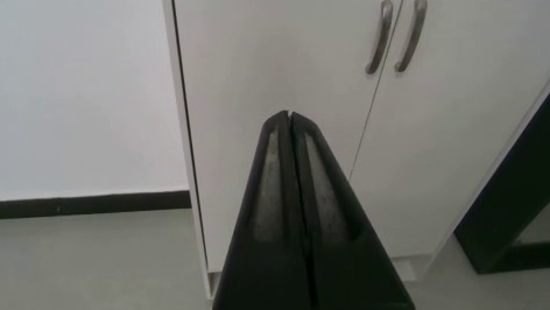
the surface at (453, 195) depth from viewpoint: 798 mm.
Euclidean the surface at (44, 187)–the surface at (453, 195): 1037 mm.
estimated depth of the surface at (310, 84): 530 mm.
